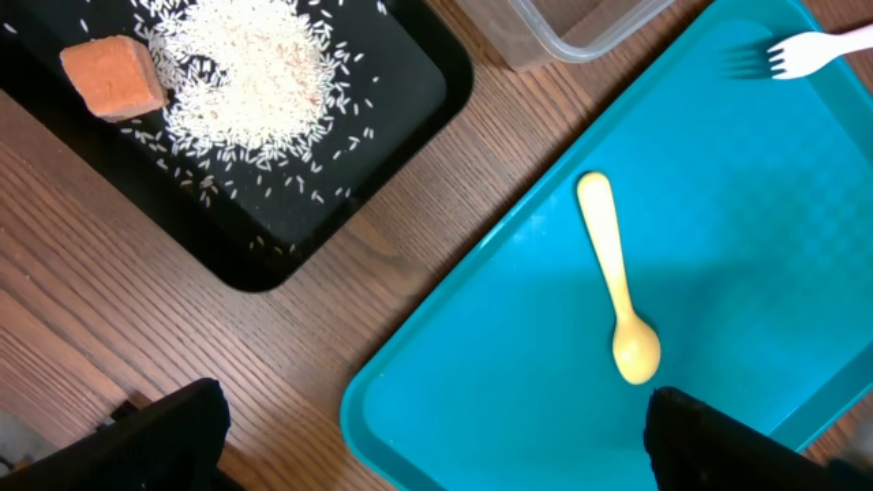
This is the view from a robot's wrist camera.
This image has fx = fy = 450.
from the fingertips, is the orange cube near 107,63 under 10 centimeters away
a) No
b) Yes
a) No
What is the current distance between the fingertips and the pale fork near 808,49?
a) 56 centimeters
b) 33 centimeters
b) 33 centimeters
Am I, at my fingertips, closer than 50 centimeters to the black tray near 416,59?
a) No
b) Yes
b) Yes
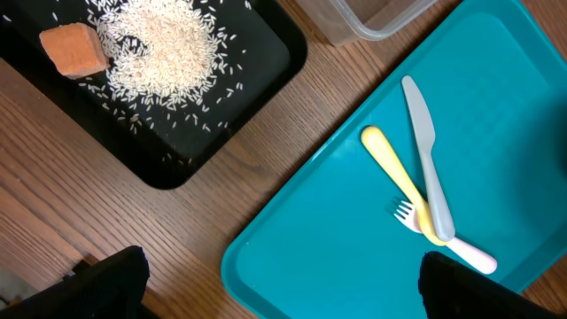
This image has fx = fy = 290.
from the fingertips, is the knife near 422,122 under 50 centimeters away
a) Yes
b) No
a) Yes
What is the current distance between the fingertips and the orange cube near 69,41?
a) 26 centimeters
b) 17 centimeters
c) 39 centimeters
a) 26 centimeters
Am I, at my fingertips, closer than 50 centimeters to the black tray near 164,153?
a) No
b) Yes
b) Yes
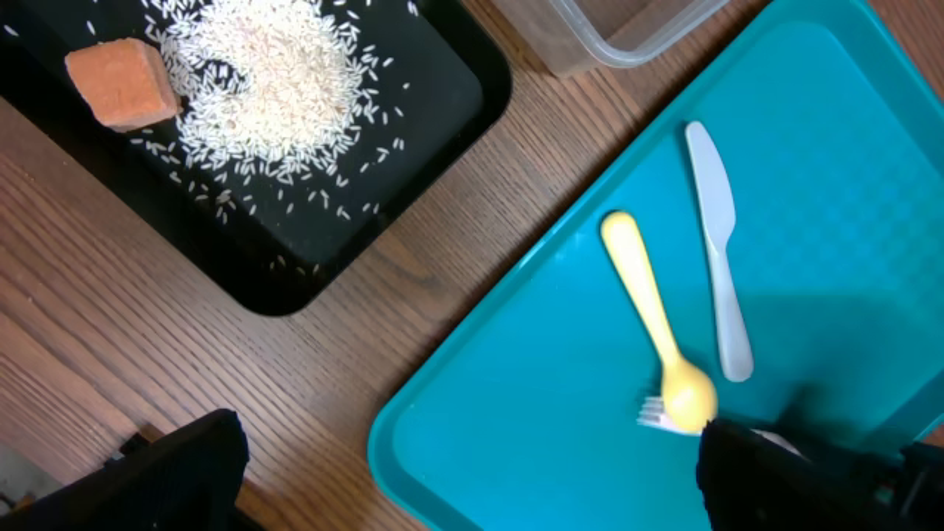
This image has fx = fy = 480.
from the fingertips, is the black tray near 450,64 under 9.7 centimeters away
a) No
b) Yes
a) No
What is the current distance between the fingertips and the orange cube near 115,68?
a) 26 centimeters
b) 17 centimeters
a) 26 centimeters
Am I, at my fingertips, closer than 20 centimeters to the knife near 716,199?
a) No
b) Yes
a) No
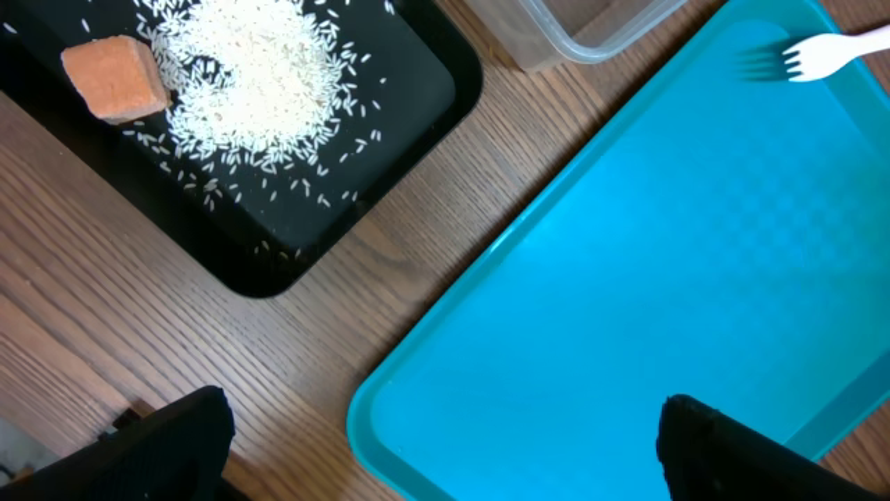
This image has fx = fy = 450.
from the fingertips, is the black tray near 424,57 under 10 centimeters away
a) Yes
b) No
b) No
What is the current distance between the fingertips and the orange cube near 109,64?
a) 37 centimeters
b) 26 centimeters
b) 26 centimeters
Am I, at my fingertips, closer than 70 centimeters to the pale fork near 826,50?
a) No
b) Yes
b) Yes
